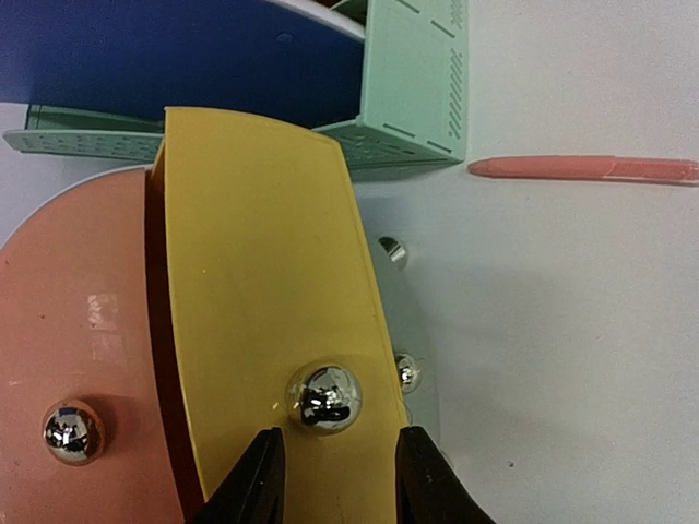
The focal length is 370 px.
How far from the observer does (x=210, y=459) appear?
0.291ft

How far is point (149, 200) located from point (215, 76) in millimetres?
129

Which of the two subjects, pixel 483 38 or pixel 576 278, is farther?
pixel 483 38

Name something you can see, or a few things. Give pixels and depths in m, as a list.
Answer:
- chrome knob [323, 397]: 0.105 m

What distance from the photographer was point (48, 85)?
0.654 feet

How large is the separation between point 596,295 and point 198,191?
0.19 m

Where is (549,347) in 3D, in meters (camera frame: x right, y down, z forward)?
(0.115, 0.050, 0.177)

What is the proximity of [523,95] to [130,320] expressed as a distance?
22.7 centimetres

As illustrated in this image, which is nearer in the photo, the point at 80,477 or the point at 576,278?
the point at 80,477

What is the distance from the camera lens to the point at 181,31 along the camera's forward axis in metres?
0.15

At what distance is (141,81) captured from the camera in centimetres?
21.8

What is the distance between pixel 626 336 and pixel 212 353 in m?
0.18

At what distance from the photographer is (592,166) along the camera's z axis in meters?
0.16

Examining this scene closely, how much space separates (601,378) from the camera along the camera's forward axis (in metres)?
0.15

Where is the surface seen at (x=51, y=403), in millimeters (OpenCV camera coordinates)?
(-90, 46, 86)

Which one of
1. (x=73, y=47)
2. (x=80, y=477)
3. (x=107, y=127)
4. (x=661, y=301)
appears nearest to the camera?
(x=80, y=477)

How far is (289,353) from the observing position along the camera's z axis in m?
0.12

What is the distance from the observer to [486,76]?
20.6 centimetres
